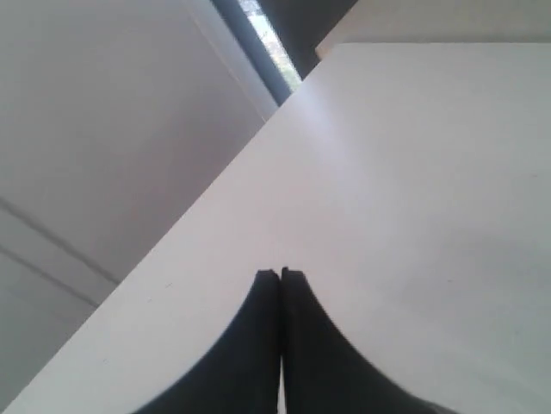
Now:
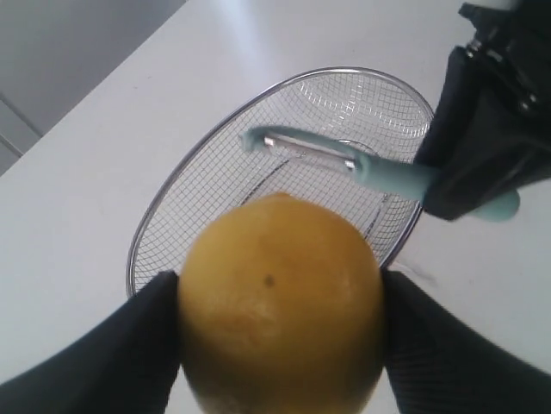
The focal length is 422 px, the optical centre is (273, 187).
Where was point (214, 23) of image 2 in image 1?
[250, 188]
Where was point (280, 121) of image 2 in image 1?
out of view
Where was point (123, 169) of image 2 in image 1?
out of view
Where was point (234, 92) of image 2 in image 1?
hidden
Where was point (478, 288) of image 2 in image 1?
out of view
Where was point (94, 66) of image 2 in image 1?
[154, 201]
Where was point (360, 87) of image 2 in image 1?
out of view
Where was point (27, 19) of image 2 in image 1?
[77, 169]
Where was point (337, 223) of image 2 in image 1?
moved
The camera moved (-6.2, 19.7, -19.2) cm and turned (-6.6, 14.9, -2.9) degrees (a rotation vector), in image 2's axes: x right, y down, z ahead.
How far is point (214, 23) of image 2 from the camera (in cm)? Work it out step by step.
In image 1: (250, 188)
Lens distortion: small
With the camera's turn undone = (250, 188) rotated by (6.6, -14.9, 2.9) degrees = (136, 134)
Shift in y = 134 - 23 = 111 px
Pixels from centre = 134 - 187 = -53 px
Depth = (focal length · move down - pixels from centre · move ahead) / shift = (422 · 19.7 - (-53) · (-19.2)) / 111 = (8313.4 - 1017.6) / 111 = 7295.8 / 111 = 65.7 cm
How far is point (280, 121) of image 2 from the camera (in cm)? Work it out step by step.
In image 1: out of view, so can't triangulate
Depth ≈ 44.3 cm
